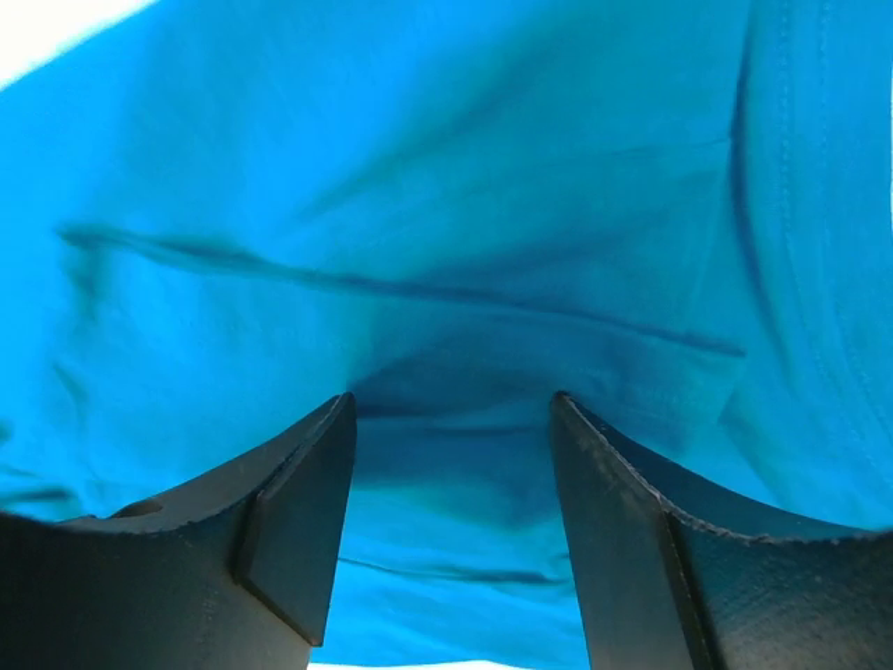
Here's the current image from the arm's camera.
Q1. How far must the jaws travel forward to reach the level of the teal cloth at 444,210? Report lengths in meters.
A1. 0.027 meters.

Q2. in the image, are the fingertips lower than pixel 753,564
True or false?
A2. False.

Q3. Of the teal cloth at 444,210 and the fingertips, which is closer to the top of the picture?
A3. The teal cloth at 444,210.

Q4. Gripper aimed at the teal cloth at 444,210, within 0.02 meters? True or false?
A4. False.

